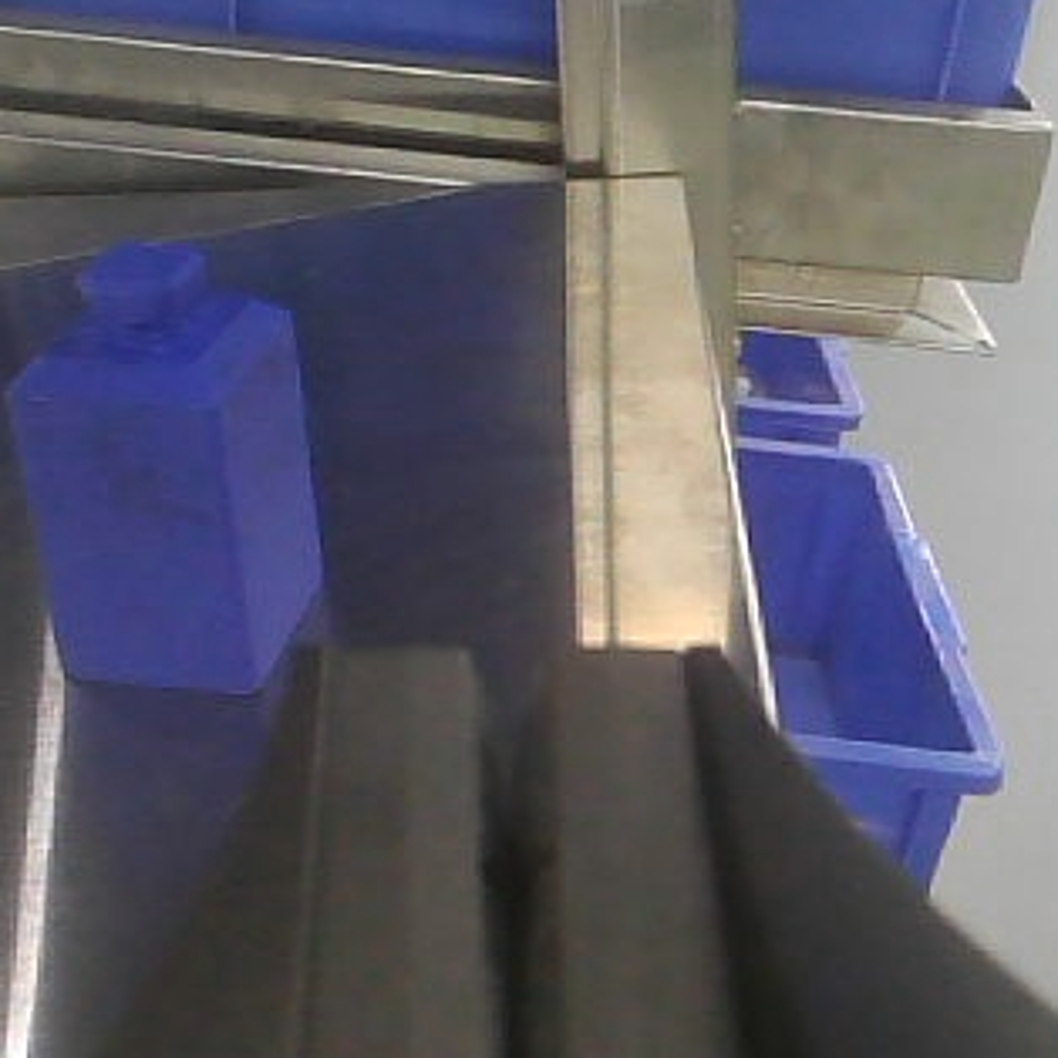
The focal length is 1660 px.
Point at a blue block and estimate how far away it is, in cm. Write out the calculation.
Position in the image: (163, 439)
Edge pixels: (138, 248), (191, 690)
Size in pixels = √((191 - 138)² + (690 - 248)²) = 445 px
Actual size ≈ 9.0 cm
Depth = focal length × actual size / size in pixels = 1660 × 9.0 / 445 = 33.6 cm
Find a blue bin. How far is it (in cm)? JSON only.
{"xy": [884, 709], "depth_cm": 110.0}
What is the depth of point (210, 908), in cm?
8.9
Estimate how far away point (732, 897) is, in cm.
8.9
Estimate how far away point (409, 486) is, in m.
0.41
